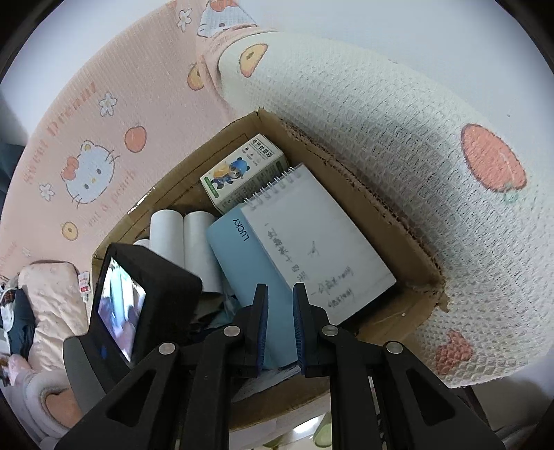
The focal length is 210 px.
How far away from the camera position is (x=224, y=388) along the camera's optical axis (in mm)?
50

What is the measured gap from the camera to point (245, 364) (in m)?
0.065

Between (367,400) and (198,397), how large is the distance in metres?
0.048

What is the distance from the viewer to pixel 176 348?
0.213 feet

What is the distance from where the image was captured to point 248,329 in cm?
8.5

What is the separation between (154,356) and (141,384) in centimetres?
1.3

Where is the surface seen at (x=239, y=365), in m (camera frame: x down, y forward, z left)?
(0.047, 0.065, 0.013)

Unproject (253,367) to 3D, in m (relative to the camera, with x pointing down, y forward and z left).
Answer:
(0.048, 0.065, 0.008)

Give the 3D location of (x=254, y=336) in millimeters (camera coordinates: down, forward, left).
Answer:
(43, 81, 9)

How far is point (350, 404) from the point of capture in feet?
0.138

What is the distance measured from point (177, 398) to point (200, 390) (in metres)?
0.020

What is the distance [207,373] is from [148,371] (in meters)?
0.023

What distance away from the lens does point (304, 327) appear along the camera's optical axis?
0.282 ft

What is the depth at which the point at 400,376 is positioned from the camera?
5.0 cm

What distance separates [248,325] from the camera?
0.088m

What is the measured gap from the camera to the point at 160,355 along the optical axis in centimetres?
5.9
